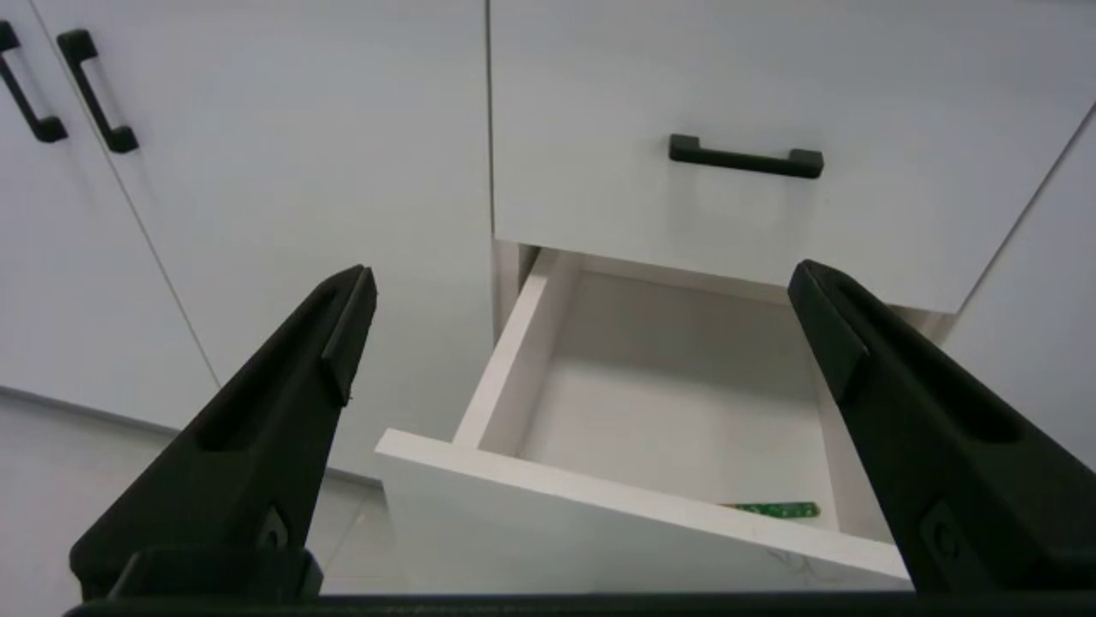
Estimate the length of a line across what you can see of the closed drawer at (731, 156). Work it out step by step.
True size ≈ 37.0 cm
Edges: (495, 156), (1055, 156)
Apparent size = 1055 − 495 = 560 px
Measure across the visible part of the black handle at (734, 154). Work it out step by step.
True size ≈ 10.2 cm
Edges: (668, 146), (823, 166)
Apparent size = √((823 − 668)² + (166 − 146)²) = 156 px
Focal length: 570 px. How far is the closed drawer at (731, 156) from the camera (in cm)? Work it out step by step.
Distance = focal length × true size / apparent size = 570 × 37.0 / 560 = 37.7 cm
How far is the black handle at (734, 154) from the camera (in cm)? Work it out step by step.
Distance = focal length × true size / apparent size = 570 × 10.2 / 156 = 37.3 cm
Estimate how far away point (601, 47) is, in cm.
37.1
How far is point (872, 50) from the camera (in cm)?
33.9
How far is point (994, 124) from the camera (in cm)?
35.0
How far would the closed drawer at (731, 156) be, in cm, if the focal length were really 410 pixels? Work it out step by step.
Distance = focal length × true size / apparent size = 410 × 37.0 / 560 = 27.1 cm
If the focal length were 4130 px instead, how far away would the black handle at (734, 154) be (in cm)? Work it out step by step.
Distance = focal length × true size / apparent size = 4130 × 10.2 / 156 = 270.0 cm
